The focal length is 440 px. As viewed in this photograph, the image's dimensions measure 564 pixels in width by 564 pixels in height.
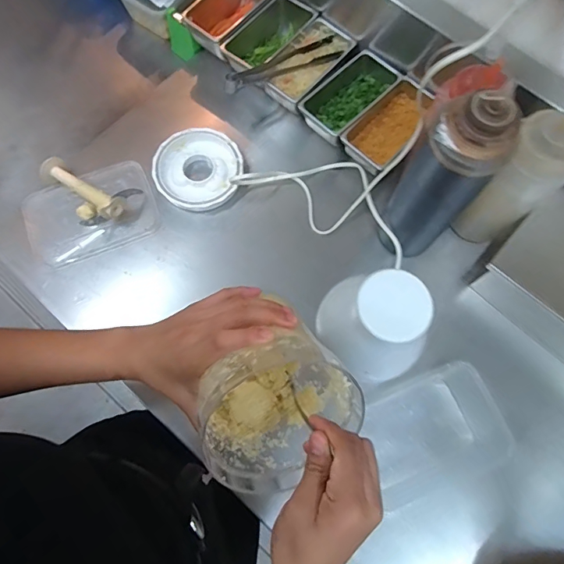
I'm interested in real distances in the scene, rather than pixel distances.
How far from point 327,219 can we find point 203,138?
214 mm

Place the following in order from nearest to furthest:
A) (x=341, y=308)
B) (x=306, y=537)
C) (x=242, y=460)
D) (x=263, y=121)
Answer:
(x=306, y=537)
(x=242, y=460)
(x=341, y=308)
(x=263, y=121)

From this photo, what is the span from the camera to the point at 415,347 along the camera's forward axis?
1.599ft

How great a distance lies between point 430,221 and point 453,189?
7.4 cm

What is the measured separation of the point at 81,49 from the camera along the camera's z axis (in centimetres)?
71.8

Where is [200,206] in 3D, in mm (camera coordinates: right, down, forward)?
(-112, -105, 604)

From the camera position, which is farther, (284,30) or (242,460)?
(284,30)

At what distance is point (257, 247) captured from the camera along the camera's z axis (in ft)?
2.014

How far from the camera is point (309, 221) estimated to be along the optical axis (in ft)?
1.994

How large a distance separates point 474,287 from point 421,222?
28.8 centimetres

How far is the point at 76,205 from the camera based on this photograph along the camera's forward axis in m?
0.607

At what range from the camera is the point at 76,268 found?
592 millimetres

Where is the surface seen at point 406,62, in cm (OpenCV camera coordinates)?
(17.4, -30.5, 61.1)

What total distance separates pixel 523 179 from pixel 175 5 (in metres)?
0.563

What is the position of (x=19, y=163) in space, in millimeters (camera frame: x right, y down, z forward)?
(-396, -178, 656)

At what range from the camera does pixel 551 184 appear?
1.514ft

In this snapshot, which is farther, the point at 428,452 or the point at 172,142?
the point at 172,142

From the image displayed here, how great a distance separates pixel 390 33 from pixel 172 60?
0.348 metres

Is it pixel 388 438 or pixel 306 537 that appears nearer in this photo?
pixel 306 537

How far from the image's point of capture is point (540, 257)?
0.617 m

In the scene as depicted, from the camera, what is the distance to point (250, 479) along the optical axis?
36.3cm

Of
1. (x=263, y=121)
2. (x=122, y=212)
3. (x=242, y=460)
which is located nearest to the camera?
(x=242, y=460)

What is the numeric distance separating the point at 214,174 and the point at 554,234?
47.1cm
